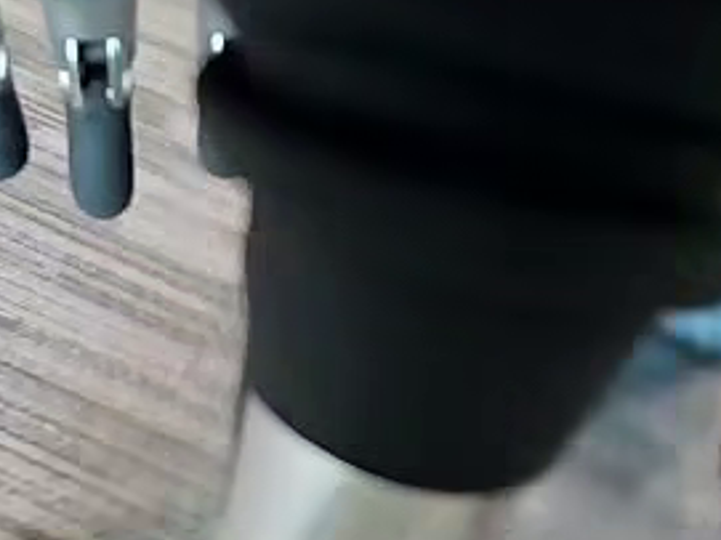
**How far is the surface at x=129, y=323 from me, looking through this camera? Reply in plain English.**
Roughly 60.0 centimeters.

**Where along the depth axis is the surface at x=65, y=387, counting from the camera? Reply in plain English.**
I'd say 56.3 centimeters.

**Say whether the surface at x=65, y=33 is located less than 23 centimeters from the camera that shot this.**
Yep

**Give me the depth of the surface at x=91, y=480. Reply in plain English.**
54.2 centimeters.

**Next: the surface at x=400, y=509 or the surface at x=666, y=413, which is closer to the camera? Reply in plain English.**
The surface at x=400, y=509 is nearer.

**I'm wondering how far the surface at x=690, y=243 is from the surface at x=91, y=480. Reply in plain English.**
That's roughly 55.2 centimeters.

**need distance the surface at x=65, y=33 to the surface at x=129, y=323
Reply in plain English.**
About 49.1 centimeters.

